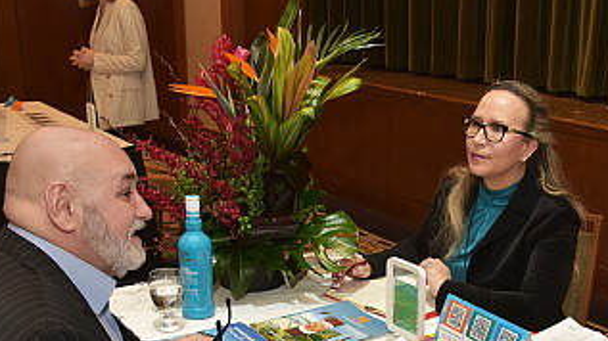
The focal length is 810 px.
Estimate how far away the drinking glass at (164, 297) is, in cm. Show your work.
Endpoints: (163, 268), (169, 334)
True span: about 17.3 cm
Span in pixels = sqrt((169 - 163)^2 + (334 - 268)^2) = 66 px
Depth = focal length * true span / span in pixels = 810 * 17.3 / 66 = 212.3 cm
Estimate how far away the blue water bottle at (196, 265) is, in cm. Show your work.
Endpoints: (192, 195), (198, 320)
True span: about 31.9 cm
Span in pixels = sqrt((198 - 192)^2 + (320 - 195)^2) = 125 px
Depth = focal length * true span / span in pixels = 810 * 31.9 / 125 = 206.7 cm
